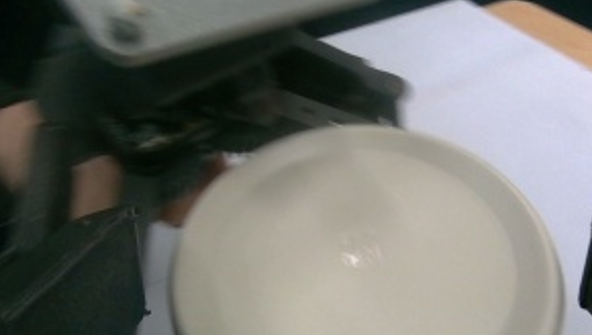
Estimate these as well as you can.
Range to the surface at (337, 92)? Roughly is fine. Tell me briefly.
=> It's about 157 mm away.
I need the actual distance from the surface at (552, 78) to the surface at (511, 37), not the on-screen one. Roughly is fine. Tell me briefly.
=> The distance is about 83 mm.
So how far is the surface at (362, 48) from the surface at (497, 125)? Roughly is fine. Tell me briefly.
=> It comes to 179 mm.
